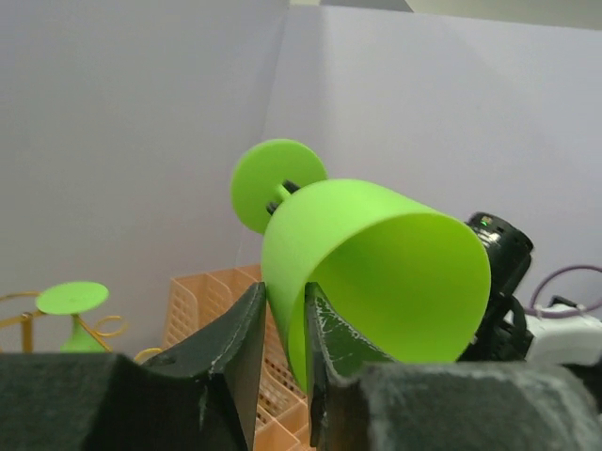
(1) How far is the green wall @ (376, 254) from where the picture was taken?
A: 9.6 centimetres
B: 44.2 centimetres
C: 20.6 centimetres
D: 4.4 centimetres
Solution: C
(2) How much distance separates the camera from the surface at (197, 25)?
A: 41.8 centimetres
B: 75.0 centimetres
Solution: B
(3) Please tell me the depth of the surface at (440, 70) as seen from the camera.
A: 80.6 centimetres
B: 311.2 centimetres
C: 158.3 centimetres
Solution: A
(4) What distance separates the surface at (132, 376) from the camera?
A: 3.6 centimetres
B: 6.7 centimetres
Solution: A
